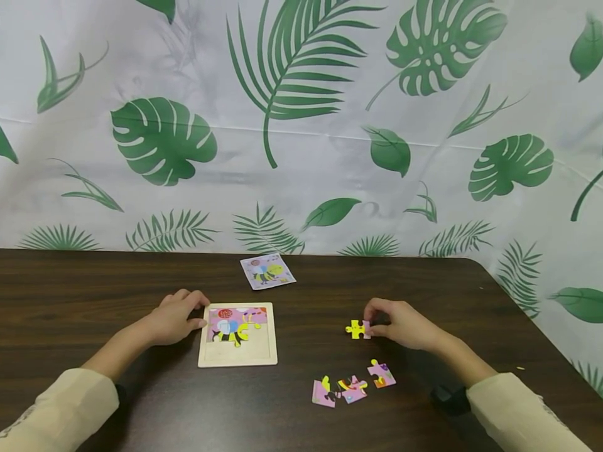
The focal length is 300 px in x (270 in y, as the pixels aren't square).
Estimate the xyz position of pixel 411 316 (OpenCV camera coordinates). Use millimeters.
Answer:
(153, 141, 430)

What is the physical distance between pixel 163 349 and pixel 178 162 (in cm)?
30.4

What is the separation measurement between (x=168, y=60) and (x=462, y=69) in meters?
0.402

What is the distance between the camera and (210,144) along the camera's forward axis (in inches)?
17.37

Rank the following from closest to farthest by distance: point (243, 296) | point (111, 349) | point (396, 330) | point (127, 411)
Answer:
point (111, 349)
point (127, 411)
point (396, 330)
point (243, 296)

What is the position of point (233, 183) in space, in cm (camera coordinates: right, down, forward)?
(-11.3, -7.9, 49.3)

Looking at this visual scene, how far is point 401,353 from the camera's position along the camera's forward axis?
0.477m

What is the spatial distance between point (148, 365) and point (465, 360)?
0.402 m

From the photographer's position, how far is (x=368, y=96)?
44.4cm

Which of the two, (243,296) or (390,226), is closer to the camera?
(243,296)

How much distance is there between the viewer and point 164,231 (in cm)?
53.1

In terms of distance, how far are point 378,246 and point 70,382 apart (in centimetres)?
55.0

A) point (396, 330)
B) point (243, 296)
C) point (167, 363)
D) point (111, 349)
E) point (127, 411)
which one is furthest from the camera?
point (243, 296)

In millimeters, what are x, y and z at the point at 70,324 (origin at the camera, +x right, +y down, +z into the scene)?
(-331, 157, 409)

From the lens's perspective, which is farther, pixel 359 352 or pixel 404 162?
pixel 404 162

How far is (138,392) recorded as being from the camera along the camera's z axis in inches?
14.04

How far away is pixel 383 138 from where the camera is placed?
1.607 ft

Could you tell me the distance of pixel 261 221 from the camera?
0.552m

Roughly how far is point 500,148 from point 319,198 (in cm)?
33.1

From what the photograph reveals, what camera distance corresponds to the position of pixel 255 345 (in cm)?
43.5

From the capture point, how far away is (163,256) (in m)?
0.558

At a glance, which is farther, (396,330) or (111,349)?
(396,330)

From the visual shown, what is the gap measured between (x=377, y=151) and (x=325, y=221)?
0.549 feet
